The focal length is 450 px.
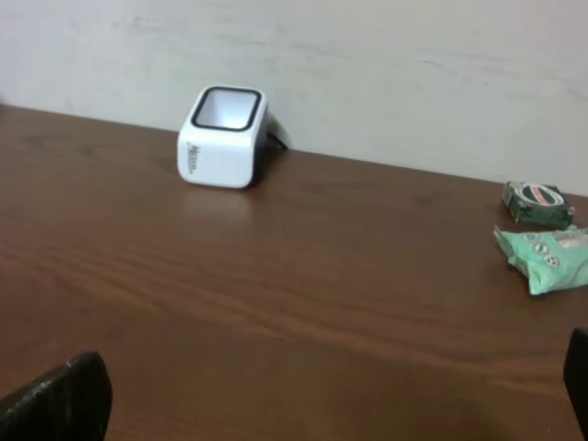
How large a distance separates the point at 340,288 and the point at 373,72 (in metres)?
0.308

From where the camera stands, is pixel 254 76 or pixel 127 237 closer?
pixel 127 237

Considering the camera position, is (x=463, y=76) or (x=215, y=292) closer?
(x=215, y=292)

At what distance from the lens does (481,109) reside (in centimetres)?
54.3

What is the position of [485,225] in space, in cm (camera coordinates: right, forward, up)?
(21.4, 48.4, -0.5)

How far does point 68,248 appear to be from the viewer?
0.418 m

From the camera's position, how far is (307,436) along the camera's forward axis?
26.6 centimetres

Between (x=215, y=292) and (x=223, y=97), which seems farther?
(x=223, y=97)

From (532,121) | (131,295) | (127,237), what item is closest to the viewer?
(131,295)

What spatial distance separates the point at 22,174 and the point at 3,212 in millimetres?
90

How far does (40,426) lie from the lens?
0.073 meters

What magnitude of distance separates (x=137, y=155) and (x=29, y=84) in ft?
0.859

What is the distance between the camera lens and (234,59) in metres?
0.602

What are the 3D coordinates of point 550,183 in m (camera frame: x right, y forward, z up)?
(0.337, 0.562, 0.048)

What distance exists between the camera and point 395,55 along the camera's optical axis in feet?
1.778

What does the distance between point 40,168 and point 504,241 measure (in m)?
0.531

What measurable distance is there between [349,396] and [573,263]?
24.1cm

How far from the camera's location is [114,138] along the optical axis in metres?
0.647

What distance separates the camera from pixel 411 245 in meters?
0.443

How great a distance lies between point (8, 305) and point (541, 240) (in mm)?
447

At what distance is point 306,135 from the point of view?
2.055 feet

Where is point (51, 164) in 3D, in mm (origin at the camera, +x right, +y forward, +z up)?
(-295, 564, 68)

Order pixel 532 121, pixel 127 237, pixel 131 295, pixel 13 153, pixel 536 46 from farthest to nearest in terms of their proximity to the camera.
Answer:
pixel 13 153
pixel 532 121
pixel 536 46
pixel 127 237
pixel 131 295
